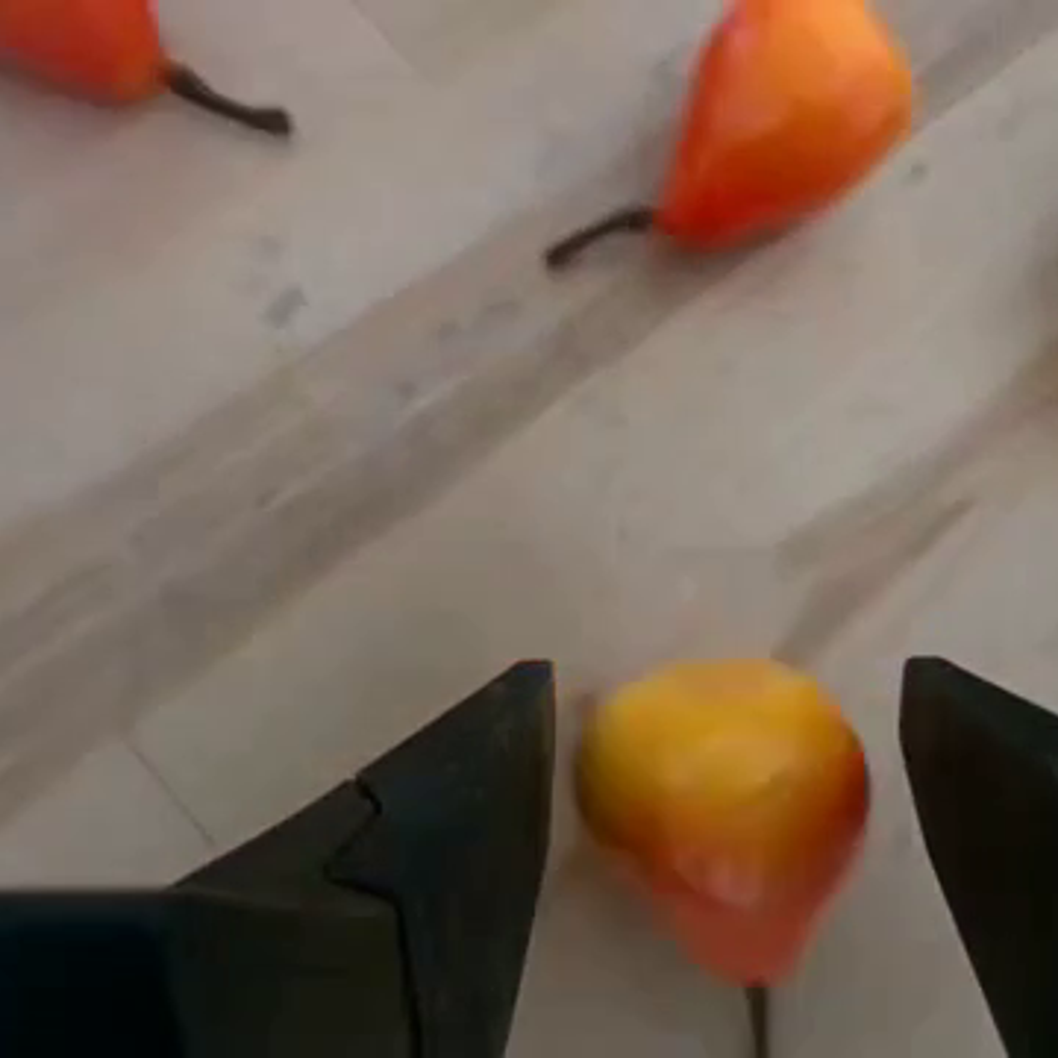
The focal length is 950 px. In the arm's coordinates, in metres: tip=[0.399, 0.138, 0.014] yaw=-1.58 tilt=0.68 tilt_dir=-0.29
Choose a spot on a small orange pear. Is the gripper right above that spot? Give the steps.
Small orange pear: at (718, 800)
Where the gripper would land: (729, 695)
Error right in the picture: about -0.005 m
Error up in the picture: about -0.012 m
Picture right, in the arm's axes = (cos(yaw), sin(yaw)) = (cos(-1.58), sin(-1.58)) = (-0.009, -1.000)
Picture up, in the arm's axes = (-sin(yaw), cos(yaw)) = (1.000, -0.009)
Move = error right * picture right + error up * picture up = -0.005 * (-0.009, -1.000) + (-0.012) * (1.000, -0.009) = (-0.012, 0.005) m
Goal = tip + move = (0.399, 0.138) + (-0.012, 0.005) = (0.387, 0.143) m
Length of the move = sqrt((-0.012)^2 + 0.005^2) = 0.013 m
Lined up (within 0.02 m)? 0.013 < 0.02, so yes
